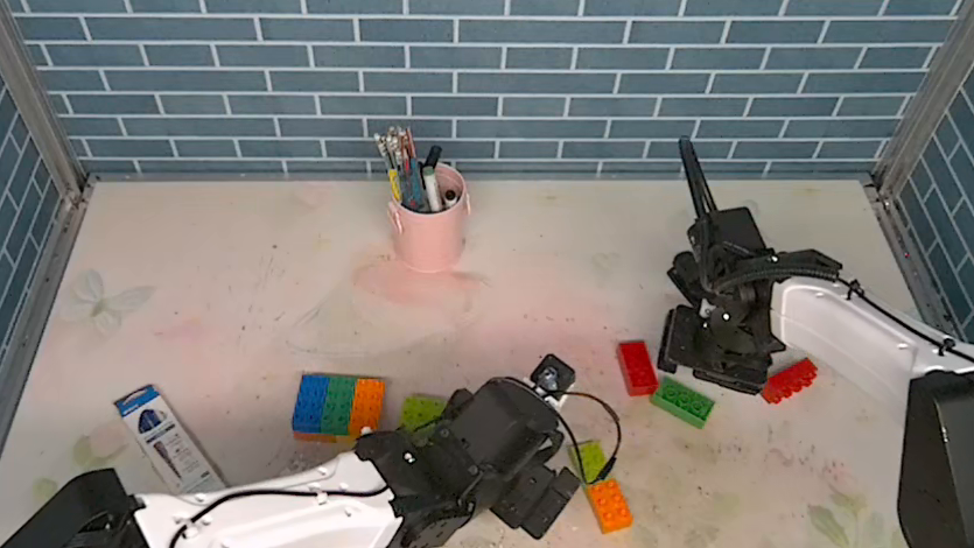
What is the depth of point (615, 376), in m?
1.039
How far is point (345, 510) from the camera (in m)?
0.557
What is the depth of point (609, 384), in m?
1.024
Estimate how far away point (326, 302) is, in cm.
109.8
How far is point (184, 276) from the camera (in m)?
1.119
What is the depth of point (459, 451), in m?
0.650
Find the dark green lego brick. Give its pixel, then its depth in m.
(342, 392), 0.969 m
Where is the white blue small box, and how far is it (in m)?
(167, 441), 0.953 m
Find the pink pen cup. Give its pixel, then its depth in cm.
(432, 241), 107.7 cm
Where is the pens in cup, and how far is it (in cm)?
(411, 181), 103.6 cm
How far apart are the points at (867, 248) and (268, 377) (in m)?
0.818
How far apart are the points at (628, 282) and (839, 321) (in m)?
0.503
